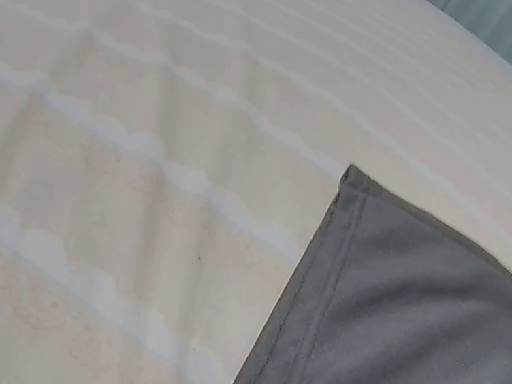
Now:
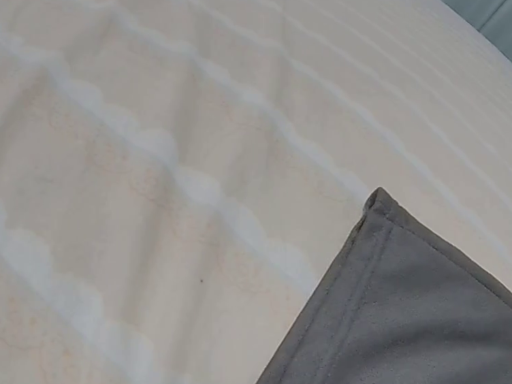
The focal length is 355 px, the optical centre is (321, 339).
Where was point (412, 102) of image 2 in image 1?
[378, 84]
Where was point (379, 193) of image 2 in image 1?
[351, 169]
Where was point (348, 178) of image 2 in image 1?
[322, 158]
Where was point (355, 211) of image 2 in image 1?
[331, 187]
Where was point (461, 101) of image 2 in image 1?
[427, 79]
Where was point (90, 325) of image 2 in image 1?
[105, 303]
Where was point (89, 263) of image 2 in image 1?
[99, 252]
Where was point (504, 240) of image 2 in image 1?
[477, 204]
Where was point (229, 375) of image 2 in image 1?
[231, 336]
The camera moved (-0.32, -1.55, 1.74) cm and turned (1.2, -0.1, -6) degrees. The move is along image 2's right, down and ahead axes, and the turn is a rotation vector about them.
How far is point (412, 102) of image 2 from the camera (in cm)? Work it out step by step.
Same point in image 1: (378, 84)
Lens distortion: too large to triangulate
Depth ≈ 29.0 cm
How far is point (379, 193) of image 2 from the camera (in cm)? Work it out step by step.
Same point in image 1: (351, 169)
Lens distortion: too large to triangulate
Depth ≈ 19.4 cm
